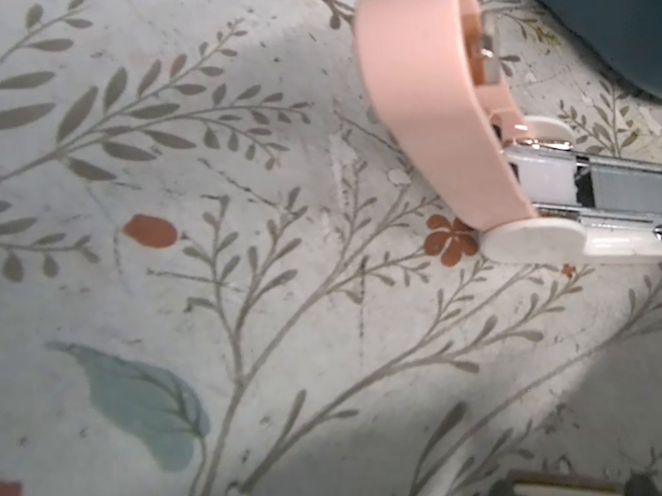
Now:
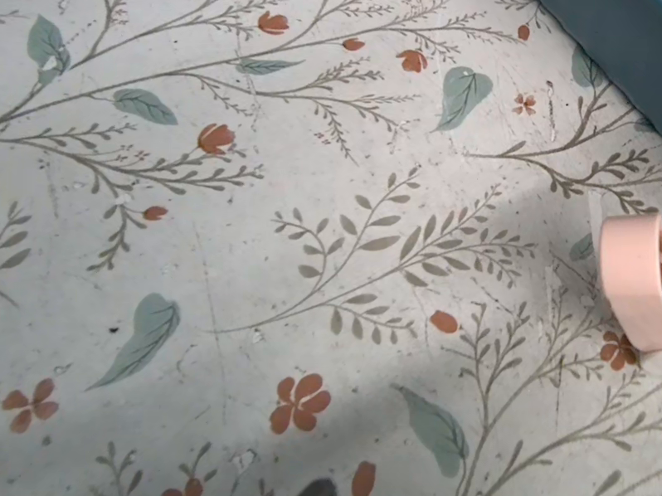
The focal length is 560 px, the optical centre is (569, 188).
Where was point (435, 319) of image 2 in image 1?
[133, 229]
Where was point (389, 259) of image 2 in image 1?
[34, 141]
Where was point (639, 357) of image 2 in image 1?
[479, 240]
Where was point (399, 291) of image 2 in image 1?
[58, 192]
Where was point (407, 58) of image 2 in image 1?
out of view
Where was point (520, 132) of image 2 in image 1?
out of view
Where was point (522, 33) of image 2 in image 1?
out of view
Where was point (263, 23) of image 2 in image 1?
out of view
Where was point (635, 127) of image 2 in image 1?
out of view
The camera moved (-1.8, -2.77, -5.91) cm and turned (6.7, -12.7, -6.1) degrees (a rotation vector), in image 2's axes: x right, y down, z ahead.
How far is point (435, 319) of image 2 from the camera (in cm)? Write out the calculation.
Same point in image 1: (133, 229)
Lens distortion: small, but non-square pixels can throw off triangulation
Depth ≈ 19.0 cm
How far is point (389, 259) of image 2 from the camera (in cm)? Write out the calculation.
Same point in image 1: (34, 141)
Lens distortion: small
Without the rotation = (34, 141) rotated by (-6.7, 12.7, 6.1) degrees = (238, 167)
Disparity in x = 238 − 389 = -151 px
Pixels from centre = 238 − 569 = -331 px
Depth = (focal length × move right − pixels from centre × move ahead) ÷ disparity = (560 × (-1.8) − (-331) × (-5.91)) ÷ (-151) = (-1008 − 1956.21) ÷ (-151) = -2964.21 ÷ (-151) = 19.6 cm
